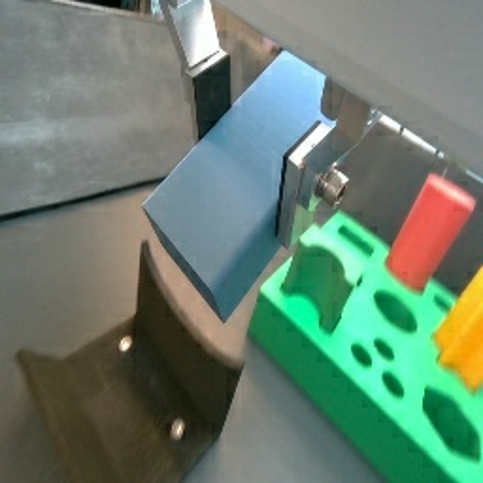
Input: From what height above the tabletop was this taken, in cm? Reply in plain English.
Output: It's 23.8 centimetres up.
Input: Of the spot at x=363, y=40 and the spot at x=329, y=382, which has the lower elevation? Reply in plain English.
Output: It's the spot at x=329, y=382.
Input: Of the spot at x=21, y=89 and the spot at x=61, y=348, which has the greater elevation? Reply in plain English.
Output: It's the spot at x=21, y=89.
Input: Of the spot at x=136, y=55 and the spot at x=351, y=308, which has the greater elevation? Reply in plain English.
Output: The spot at x=136, y=55 is higher.
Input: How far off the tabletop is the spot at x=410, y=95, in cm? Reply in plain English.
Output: It's 23.2 centimetres up.
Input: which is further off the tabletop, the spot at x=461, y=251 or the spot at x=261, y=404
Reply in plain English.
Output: It's the spot at x=461, y=251.
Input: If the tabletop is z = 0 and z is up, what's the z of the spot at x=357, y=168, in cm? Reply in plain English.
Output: It's 7.4 centimetres up.
